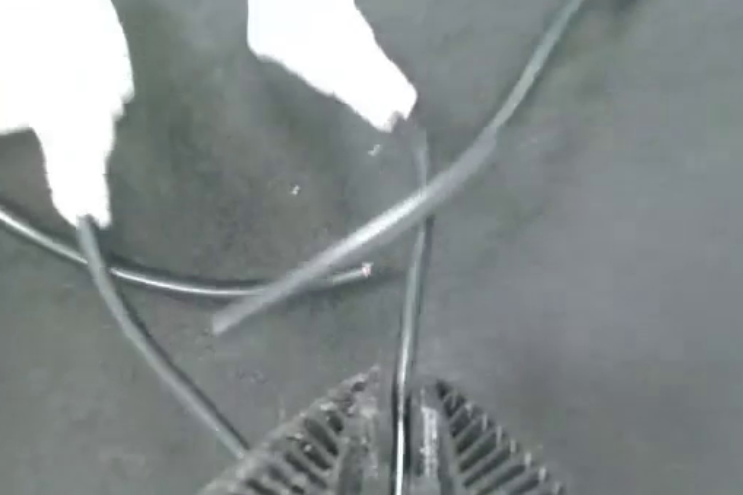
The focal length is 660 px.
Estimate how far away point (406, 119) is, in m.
0.176
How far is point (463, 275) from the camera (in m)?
0.190
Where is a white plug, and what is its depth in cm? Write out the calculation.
Pixel: (308, 25)
Edges: (309, 83), (355, 6)
Size in pixels = √((355 − 309)² + (83 − 6)²) = 90 px
Actual size ≈ 2.2 cm
Distance = focal length × actual size ÷ size in pixels = 660 × 2.2 ÷ 90 = 16.1 cm
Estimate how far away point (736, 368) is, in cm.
21.1
